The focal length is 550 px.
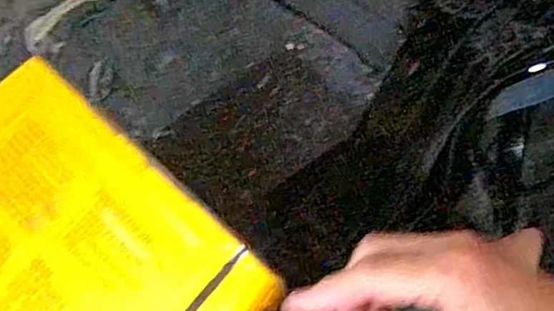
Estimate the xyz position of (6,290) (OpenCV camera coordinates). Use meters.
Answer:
(-0.161, 0.080, 0.351)

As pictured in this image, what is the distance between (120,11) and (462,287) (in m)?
0.568

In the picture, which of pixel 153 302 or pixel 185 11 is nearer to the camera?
pixel 153 302

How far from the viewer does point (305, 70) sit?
626 millimetres

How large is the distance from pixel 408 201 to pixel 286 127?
0.150m

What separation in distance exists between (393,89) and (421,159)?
0.087 m

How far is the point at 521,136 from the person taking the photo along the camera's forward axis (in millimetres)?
580

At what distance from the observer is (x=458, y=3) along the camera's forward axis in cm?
64.6

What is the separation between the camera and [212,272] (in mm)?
336

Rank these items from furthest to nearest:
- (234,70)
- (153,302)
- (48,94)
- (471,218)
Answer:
(234,70) > (471,218) > (48,94) > (153,302)

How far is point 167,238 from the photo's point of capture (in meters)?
0.345

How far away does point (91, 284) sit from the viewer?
348 millimetres

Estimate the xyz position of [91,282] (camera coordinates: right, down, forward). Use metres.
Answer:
(-0.110, 0.075, 0.348)

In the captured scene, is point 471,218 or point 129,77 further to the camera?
point 129,77

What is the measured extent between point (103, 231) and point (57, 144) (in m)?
0.067

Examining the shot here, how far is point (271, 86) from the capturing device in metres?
0.618

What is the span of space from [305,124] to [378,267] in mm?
339

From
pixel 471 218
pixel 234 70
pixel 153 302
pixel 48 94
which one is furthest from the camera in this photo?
pixel 234 70

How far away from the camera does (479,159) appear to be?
0.579 metres

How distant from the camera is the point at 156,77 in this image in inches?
25.09

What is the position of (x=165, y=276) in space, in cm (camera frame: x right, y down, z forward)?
(-6.5, 7.1, 34.0)

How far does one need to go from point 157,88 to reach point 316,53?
0.610ft

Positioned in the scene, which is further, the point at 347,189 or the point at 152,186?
the point at 347,189
